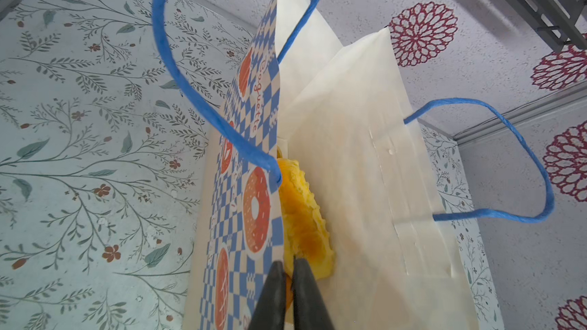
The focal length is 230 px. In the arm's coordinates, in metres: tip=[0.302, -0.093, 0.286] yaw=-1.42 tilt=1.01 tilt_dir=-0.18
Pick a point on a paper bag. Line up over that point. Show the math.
Paper bag: pixel (396, 292)
Spot straight below the gripper: (248, 271)
Offset right in the picture ≈ 0.131 m
Offset up in the picture ≈ -0.017 m
Picture right, in the arm's axes = (cos(yaw), sin(yaw)) = (cos(-1.42), sin(-1.42)) = (0.150, -0.989)
Picture up, in the arm's axes = (-sin(yaw), cos(yaw)) = (0.989, 0.150)
Move = offset right * picture right + offset up * picture up = 0.131 * (0.150, -0.989) + (-0.017) * (0.989, 0.150) = (0.003, -0.132) m
Target = tip + move = (0.302, -0.093) + (0.003, -0.132) = (0.305, -0.225) m
Length of the move = sqrt(0.003^2 + (-0.132)^2) = 0.132 m
Lined up before the move (within 0.02 m)? 0.132 >= 0.02, so no
